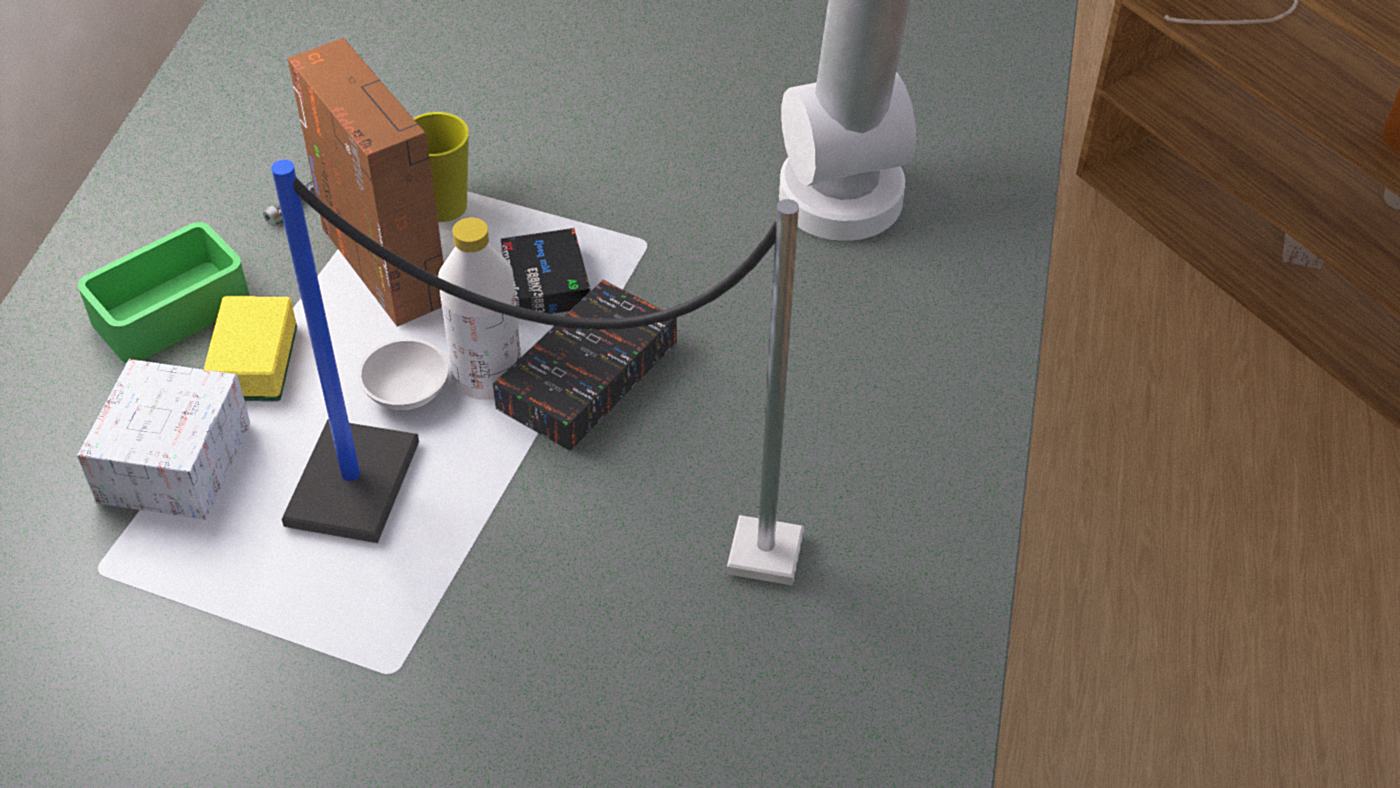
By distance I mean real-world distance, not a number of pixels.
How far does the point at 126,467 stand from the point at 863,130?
742 millimetres

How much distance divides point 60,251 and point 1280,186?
1.896m

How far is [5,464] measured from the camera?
5.045ft

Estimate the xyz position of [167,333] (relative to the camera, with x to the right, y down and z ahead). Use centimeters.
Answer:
(-50.0, -5.7, 162.4)

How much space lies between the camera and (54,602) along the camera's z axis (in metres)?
1.440

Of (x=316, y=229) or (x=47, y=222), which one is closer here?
(x=316, y=229)

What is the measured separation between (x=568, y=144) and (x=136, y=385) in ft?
1.786

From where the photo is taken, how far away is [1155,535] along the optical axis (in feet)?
8.375

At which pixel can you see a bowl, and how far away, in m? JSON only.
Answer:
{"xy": [403, 373], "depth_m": 1.609}

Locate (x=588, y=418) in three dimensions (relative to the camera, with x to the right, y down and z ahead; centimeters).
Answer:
(-10.0, 2.2, 155.5)

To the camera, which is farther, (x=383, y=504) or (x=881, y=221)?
(x=881, y=221)

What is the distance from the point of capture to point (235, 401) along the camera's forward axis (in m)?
1.528

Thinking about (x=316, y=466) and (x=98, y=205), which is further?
(x=98, y=205)

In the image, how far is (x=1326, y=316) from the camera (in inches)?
111.79

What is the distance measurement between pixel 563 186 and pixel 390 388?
32.1cm

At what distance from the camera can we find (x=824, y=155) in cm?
166.2

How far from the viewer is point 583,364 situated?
1.575 metres

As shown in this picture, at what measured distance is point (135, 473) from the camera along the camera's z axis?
1464 millimetres

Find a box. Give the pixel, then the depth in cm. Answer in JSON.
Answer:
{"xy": [370, 174], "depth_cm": 151.0}
